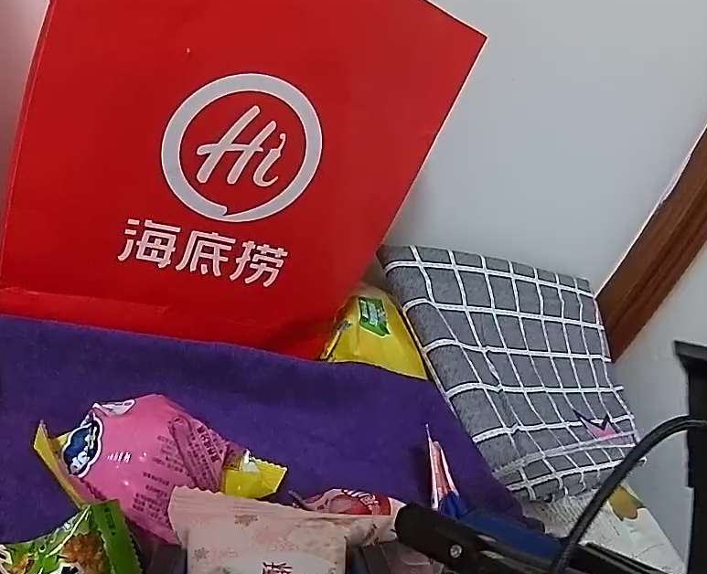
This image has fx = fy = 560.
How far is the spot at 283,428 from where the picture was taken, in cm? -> 34.2 cm
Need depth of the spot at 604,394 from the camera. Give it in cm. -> 59.4 cm
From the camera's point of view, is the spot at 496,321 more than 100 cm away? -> No
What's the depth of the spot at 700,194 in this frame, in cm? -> 61.9 cm
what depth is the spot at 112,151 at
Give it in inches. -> 10.0 in
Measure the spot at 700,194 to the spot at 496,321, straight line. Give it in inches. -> 14.6 in
